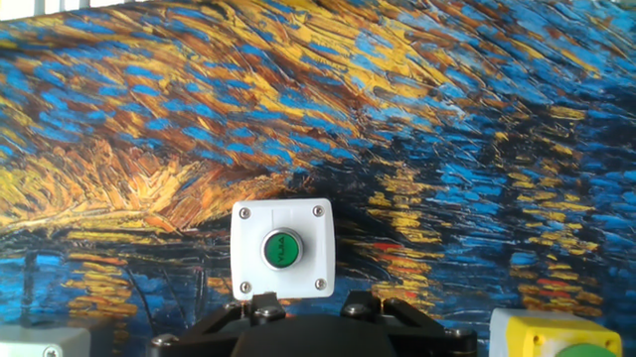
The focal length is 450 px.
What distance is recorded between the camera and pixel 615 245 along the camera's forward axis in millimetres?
396

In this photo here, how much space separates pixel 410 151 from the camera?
39.8 cm

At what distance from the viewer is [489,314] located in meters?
0.388

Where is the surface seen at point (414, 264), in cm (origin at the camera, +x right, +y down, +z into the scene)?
(8.2, 7.8, 39.0)

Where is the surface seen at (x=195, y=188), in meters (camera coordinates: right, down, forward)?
(-0.109, 0.012, 0.391)

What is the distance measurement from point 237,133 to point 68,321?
8.05 inches

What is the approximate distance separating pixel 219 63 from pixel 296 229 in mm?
176

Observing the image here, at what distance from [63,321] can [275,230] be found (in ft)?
0.660

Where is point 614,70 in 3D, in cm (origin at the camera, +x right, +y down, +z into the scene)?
(26.6, -9.4, 40.8)

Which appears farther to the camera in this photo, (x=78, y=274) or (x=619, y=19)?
(x=619, y=19)

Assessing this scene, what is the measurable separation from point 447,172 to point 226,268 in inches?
8.30

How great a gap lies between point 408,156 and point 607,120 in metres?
0.182

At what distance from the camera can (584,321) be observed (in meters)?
0.358

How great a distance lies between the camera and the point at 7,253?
0.382 metres

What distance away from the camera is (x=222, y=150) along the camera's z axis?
394mm

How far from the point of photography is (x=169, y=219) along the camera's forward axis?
0.388 meters

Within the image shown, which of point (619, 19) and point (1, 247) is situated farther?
point (619, 19)

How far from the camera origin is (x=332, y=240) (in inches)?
12.61

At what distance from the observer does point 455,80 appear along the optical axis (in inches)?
15.89

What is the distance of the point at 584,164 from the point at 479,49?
0.138 meters
